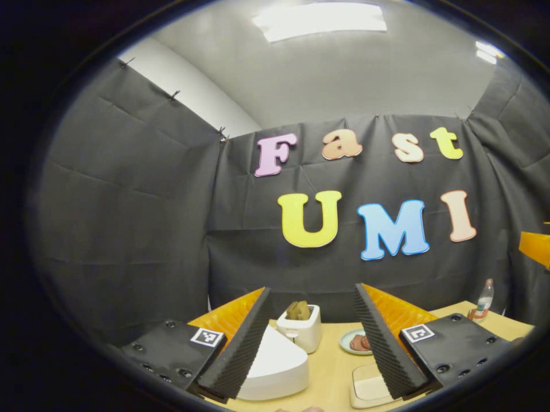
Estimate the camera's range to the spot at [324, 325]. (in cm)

70.6 centimeters

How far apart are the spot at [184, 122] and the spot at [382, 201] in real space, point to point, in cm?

138.9 centimeters

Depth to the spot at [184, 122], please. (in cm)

106.4 centimeters

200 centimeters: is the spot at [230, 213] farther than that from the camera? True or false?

false

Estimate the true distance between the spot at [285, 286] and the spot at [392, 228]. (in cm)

64.1 centimeters

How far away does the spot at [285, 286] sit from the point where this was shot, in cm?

87.7 centimeters

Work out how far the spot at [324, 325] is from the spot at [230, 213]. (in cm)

91.8 centimeters

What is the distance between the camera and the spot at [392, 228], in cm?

73.2 centimeters

